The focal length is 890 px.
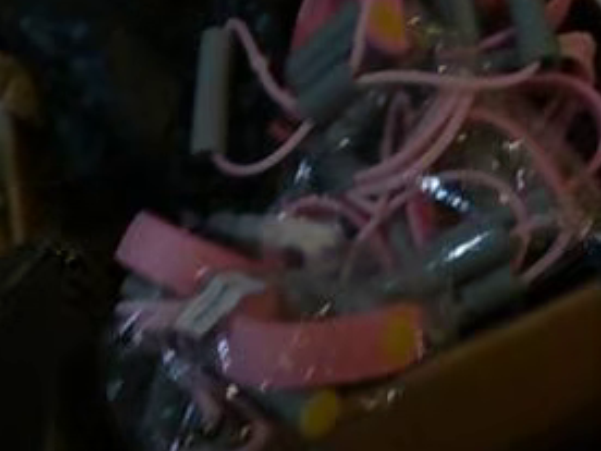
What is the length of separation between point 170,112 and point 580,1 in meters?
0.346

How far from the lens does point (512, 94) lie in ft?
2.153

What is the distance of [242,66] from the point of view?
724 millimetres

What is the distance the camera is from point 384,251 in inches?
25.51

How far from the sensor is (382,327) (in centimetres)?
59.2

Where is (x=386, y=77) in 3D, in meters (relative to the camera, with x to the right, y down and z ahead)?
(0.063, -0.108, 0.640)

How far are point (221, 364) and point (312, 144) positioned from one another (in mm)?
194

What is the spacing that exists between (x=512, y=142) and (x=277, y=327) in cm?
21.3

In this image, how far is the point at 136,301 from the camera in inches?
25.14

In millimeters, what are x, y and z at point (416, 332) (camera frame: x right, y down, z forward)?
(77, 69, 597)

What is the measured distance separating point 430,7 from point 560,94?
122 millimetres

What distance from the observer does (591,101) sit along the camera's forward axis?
0.663 meters

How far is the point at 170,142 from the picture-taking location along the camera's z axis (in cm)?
72.0

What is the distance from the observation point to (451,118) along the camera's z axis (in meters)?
0.644

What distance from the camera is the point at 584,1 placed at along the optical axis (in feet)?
2.344

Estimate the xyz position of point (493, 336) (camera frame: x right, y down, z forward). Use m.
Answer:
(0.129, 0.073, 0.605)

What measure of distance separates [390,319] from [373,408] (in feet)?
0.204

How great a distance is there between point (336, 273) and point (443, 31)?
0.669ft
